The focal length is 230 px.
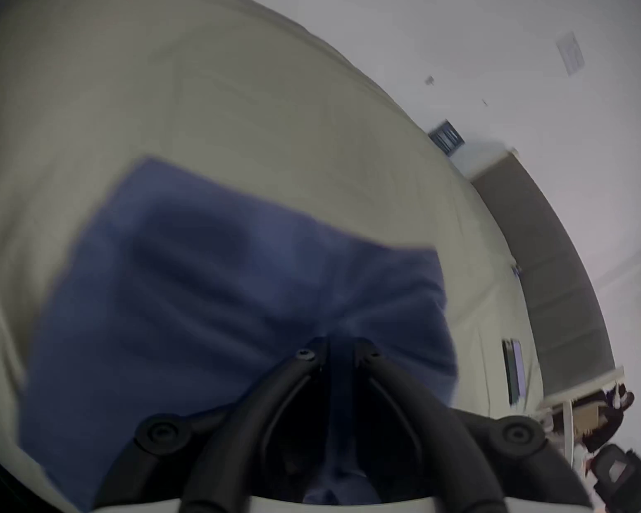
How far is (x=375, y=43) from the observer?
660mm

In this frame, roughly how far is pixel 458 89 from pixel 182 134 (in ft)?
3.79

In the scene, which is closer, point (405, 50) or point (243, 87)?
point (243, 87)

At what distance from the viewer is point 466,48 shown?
0.58 metres

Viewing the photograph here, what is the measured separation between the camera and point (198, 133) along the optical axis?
143 millimetres

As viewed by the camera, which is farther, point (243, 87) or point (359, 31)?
point (359, 31)

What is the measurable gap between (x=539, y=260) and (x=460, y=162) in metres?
0.72

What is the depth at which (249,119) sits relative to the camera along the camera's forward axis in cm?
17.8

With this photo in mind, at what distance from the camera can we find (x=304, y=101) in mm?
237

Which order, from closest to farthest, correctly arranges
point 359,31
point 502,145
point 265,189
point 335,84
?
point 265,189 → point 335,84 → point 359,31 → point 502,145

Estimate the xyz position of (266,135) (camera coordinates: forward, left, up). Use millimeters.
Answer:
(182, 48, 103)

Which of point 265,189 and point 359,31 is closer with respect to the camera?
point 265,189

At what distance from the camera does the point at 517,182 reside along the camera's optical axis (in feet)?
2.64

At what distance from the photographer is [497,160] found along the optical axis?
93.4cm

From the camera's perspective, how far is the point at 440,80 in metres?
0.74

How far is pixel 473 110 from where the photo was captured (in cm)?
81.9

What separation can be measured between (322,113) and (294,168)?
12.0 cm

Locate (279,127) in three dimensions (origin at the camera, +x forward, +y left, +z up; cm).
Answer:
(19.5, 4.0, 11.9)

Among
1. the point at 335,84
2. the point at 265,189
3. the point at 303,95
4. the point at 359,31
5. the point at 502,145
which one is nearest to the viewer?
the point at 265,189

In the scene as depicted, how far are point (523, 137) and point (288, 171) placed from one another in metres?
1.43

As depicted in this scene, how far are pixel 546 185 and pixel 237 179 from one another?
189.3 centimetres

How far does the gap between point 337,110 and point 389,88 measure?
81.0cm

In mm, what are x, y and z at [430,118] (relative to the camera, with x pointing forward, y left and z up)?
(910, -516, 661)
